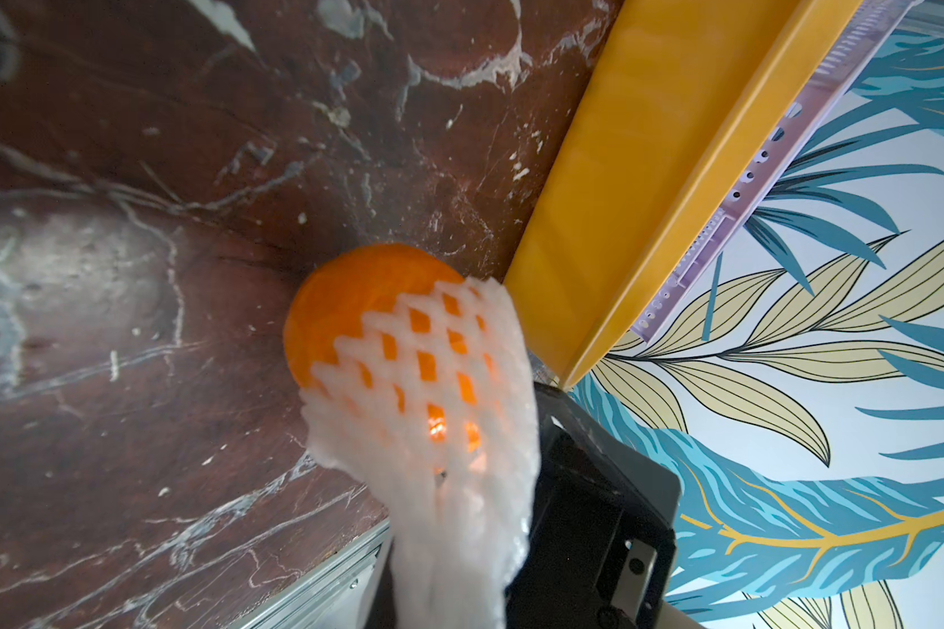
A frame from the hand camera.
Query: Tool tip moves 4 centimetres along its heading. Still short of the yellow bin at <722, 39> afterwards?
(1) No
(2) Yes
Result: (2) Yes
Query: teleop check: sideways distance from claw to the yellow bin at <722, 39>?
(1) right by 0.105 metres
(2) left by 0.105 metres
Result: (1) right by 0.105 metres
